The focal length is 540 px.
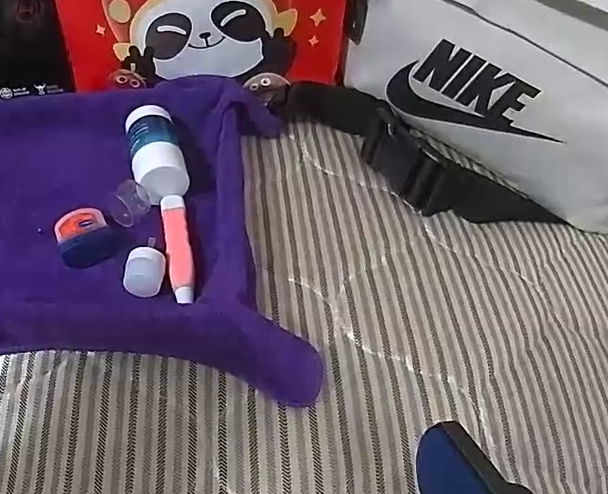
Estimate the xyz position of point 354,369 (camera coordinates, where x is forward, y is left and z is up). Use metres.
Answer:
(0.299, -0.030, -0.068)

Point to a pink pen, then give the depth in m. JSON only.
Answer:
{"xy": [179, 246], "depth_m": 0.323}

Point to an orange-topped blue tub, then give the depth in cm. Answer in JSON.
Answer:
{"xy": [84, 236], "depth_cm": 31.1}

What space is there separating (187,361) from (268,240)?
0.342ft

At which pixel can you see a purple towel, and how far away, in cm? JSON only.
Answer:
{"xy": [12, 180], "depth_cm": 36.5}

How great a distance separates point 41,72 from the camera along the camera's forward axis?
41.5 cm

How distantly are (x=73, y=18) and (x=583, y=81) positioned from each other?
14.98 inches

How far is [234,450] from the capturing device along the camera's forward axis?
26.0 centimetres

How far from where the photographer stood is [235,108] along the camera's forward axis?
38.7 cm

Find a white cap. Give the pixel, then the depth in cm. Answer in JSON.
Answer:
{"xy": [144, 271], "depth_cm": 30.0}

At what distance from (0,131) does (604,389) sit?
19.28 inches

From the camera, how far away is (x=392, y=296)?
0.335 metres

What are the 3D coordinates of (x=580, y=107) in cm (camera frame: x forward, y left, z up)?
(33.2, -19.6, 9.6)

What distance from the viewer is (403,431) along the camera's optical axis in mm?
276

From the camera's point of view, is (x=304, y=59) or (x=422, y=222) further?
(x=304, y=59)

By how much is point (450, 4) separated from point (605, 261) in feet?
0.734

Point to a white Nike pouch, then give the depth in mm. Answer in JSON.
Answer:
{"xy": [529, 58], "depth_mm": 338}

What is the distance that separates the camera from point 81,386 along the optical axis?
0.271 m

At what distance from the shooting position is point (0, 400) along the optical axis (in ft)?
0.848

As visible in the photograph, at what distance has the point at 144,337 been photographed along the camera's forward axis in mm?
277

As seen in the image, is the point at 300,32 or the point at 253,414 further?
the point at 300,32

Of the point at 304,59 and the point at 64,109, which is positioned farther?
the point at 304,59
